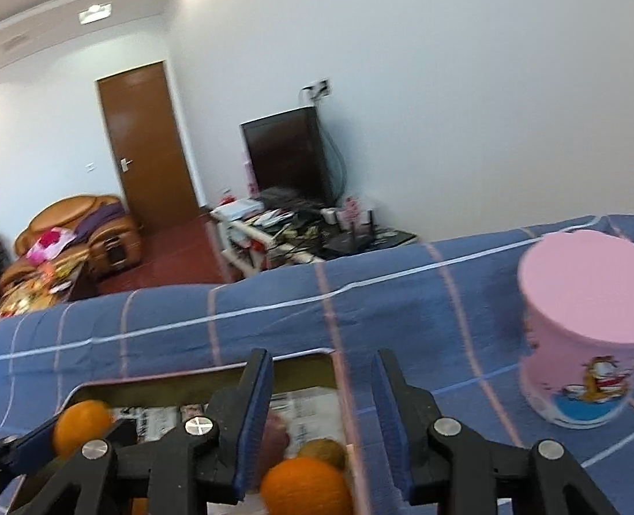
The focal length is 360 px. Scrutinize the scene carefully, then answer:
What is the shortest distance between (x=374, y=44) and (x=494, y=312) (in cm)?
121.8

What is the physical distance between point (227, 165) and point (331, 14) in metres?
1.933

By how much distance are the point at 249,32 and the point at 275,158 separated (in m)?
0.898

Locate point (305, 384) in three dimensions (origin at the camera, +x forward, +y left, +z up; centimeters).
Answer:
(22.3, 0.8, -8.3)

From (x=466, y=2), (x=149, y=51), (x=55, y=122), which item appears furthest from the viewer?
(x=149, y=51)

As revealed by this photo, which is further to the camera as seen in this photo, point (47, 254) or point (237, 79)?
point (47, 254)

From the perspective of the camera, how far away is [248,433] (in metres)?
0.079

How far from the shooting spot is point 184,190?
4139 millimetres

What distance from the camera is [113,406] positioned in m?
0.222

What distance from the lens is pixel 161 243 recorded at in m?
3.580

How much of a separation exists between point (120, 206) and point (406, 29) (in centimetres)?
323.3

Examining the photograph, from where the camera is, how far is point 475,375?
0.705 ft

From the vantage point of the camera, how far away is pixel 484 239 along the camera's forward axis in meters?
0.263

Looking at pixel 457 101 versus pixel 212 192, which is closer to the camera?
pixel 457 101

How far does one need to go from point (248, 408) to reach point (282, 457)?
9.7cm

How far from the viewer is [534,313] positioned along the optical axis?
151mm

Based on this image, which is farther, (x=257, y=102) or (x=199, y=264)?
(x=199, y=264)

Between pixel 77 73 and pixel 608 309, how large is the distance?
15.512 feet

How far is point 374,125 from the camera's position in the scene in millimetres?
1300

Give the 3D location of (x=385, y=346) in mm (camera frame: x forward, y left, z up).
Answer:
(237, -47, -62)

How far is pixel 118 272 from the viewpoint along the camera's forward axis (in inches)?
115.35

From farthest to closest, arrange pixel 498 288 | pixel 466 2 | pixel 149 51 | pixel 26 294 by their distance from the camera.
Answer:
pixel 149 51, pixel 26 294, pixel 466 2, pixel 498 288

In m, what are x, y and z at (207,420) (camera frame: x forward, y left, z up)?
(0.079, 0.027, -0.041)
